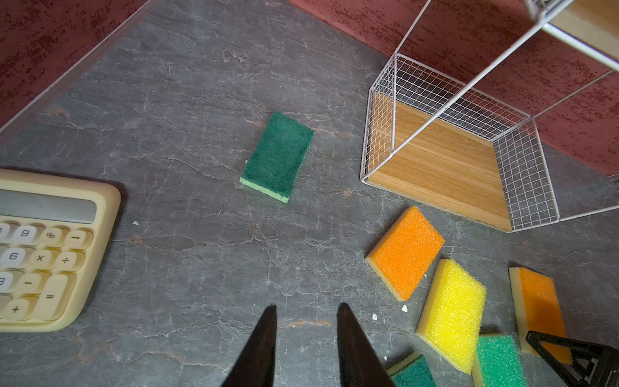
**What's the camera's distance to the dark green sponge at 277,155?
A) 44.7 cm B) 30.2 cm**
B

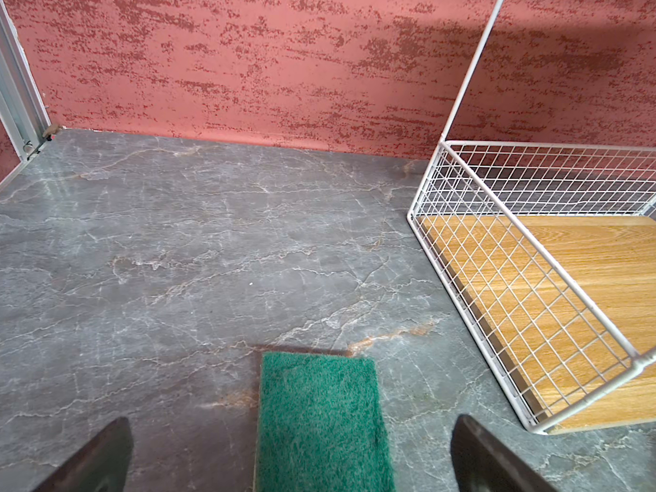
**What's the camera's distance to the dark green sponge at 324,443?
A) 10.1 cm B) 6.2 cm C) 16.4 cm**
C

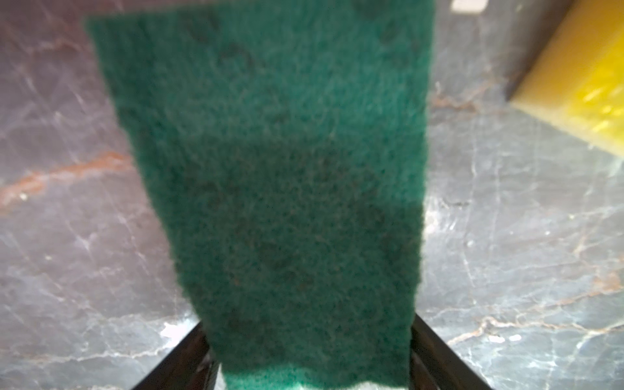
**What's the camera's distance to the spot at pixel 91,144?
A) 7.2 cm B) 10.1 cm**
A

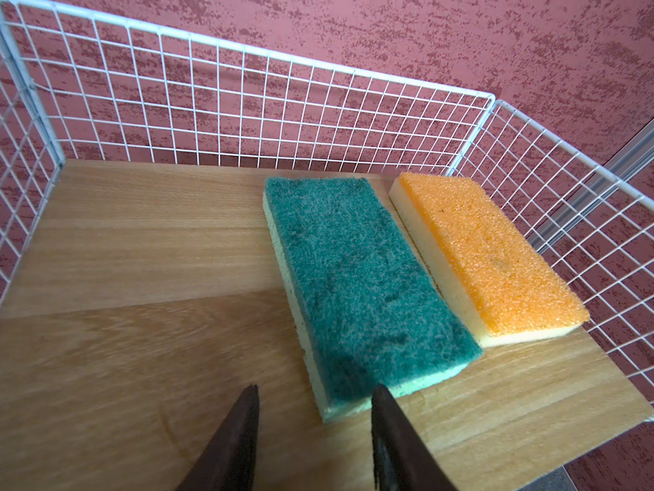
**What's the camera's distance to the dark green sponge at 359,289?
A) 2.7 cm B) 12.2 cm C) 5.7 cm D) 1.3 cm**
B

